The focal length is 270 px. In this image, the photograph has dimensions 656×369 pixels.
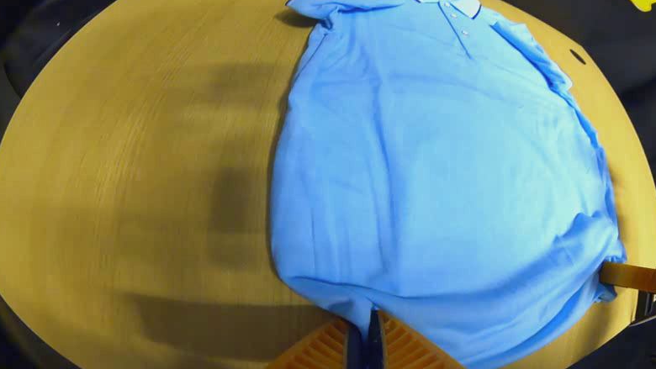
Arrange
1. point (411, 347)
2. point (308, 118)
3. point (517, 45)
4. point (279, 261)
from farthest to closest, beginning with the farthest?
1. point (517, 45)
2. point (308, 118)
3. point (279, 261)
4. point (411, 347)

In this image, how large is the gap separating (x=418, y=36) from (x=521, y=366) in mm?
354

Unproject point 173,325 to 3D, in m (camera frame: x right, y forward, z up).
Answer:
(-0.091, 0.113, -0.086)

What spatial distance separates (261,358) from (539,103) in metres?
0.36

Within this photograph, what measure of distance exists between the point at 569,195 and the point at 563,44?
19.82 inches

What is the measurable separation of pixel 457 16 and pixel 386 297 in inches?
15.52

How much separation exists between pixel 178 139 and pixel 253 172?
0.06 meters

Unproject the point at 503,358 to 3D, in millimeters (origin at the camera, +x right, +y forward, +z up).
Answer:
(114, 116, -136)

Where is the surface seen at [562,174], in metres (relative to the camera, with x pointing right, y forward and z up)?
(0.219, 0.184, 0.014)

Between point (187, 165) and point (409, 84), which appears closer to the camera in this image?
point (187, 165)

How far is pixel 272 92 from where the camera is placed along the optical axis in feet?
0.59

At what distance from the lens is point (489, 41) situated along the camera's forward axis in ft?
0.84

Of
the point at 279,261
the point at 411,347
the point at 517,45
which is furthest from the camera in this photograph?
the point at 517,45

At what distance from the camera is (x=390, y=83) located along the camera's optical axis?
0.19m

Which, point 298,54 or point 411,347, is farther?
point 298,54

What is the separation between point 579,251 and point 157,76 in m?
0.39

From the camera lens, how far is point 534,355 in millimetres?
118

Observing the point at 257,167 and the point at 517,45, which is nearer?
the point at 257,167

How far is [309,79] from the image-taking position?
0.18 metres

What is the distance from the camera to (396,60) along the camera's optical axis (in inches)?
8.04

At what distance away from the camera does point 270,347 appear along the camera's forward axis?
0.12 m

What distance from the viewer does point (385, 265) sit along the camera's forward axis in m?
0.14

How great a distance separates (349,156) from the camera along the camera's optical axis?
6.39 inches
